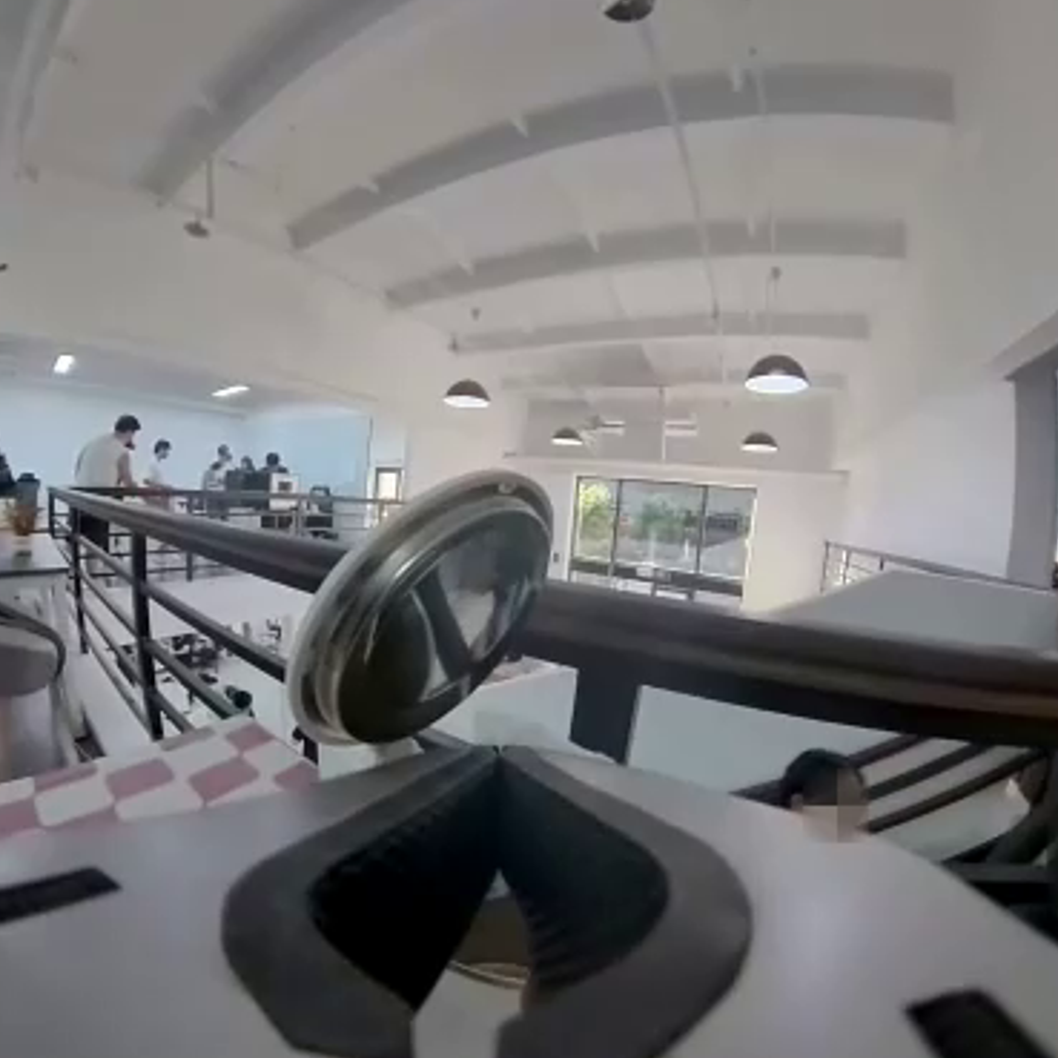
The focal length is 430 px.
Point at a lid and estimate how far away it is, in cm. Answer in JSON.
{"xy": [420, 603], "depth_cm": 13.9}
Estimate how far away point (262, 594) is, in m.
4.15
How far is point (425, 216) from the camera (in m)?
3.45
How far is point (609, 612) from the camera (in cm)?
38.4
